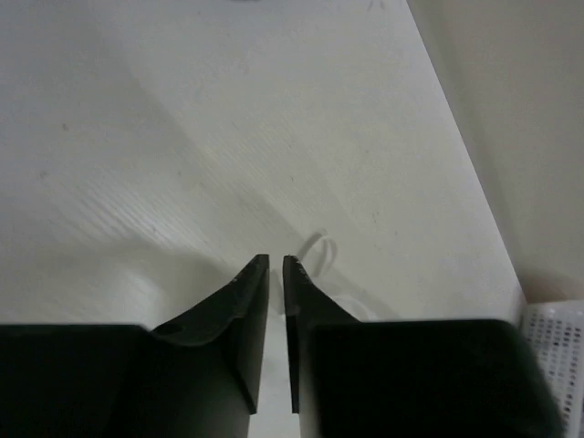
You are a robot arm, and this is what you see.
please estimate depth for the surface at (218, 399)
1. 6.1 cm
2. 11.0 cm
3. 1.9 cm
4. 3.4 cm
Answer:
1
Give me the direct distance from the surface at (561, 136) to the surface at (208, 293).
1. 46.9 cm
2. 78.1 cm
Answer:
1
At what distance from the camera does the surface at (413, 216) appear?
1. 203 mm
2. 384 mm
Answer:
2
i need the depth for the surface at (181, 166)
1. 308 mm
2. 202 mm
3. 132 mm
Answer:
2
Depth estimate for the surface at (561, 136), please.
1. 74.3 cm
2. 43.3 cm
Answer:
2
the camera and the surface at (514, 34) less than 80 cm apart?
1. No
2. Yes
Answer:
2
